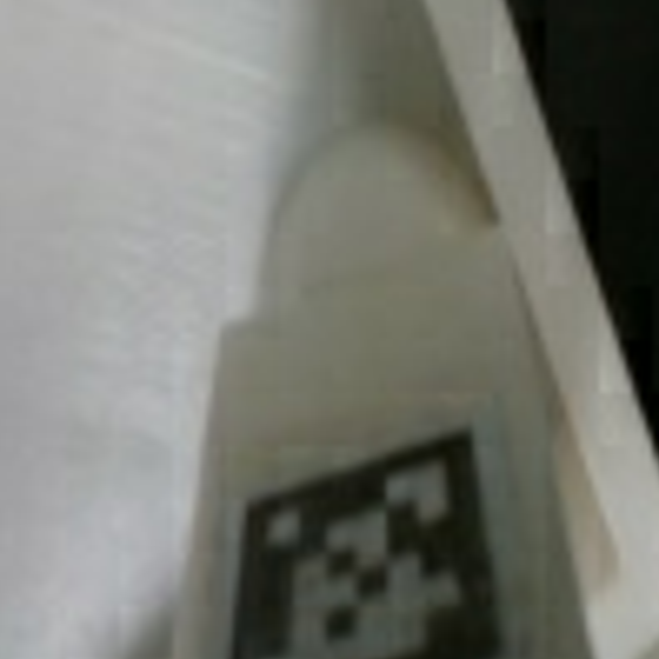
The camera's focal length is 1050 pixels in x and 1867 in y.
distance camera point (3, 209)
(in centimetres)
14 cm
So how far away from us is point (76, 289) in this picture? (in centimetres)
14 cm
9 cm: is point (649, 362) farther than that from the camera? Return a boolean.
true
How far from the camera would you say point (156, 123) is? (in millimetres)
134 mm
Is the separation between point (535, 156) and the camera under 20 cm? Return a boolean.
true
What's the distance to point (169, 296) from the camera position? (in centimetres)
14 cm
